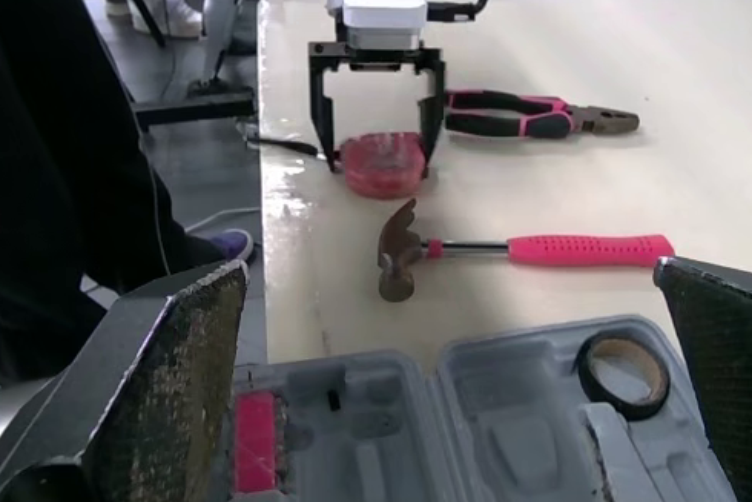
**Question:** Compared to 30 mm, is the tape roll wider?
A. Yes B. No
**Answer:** A.

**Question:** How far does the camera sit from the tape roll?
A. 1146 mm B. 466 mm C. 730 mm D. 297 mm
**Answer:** D.

